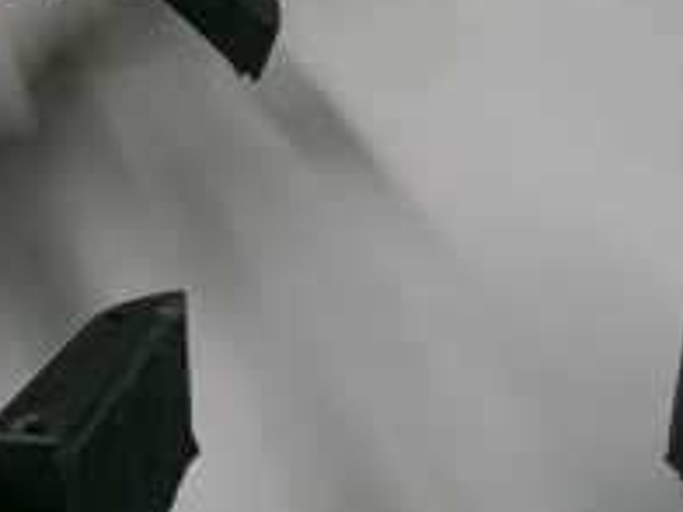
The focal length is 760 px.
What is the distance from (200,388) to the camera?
0.582ft

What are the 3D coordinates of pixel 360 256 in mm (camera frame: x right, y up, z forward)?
(5, 0, 194)

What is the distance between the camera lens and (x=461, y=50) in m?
0.239

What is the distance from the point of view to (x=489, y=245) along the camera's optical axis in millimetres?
188

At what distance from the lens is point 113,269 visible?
0.682ft

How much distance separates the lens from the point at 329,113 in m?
0.232

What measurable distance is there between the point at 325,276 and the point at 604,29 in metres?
0.119

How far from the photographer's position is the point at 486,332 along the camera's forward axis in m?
0.171

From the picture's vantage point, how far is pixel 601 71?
0.720ft

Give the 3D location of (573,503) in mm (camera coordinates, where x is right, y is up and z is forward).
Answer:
(45, -48, 143)

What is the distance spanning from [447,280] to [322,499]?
0.061 metres

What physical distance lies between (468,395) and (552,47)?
0.402ft

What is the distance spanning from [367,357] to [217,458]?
0.132 ft

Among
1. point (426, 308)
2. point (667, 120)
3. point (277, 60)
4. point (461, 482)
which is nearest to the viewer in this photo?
point (461, 482)

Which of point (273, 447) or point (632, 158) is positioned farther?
point (632, 158)

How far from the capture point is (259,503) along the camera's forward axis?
15.6 cm

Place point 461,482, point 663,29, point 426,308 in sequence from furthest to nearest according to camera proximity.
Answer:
point 663,29 → point 426,308 → point 461,482

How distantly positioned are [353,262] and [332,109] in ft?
0.203

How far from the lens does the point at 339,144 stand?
0.223m

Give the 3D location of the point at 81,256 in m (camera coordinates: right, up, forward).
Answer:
(-0.073, 0.000, 0.214)

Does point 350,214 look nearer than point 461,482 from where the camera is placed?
No

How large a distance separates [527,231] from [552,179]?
0.019m
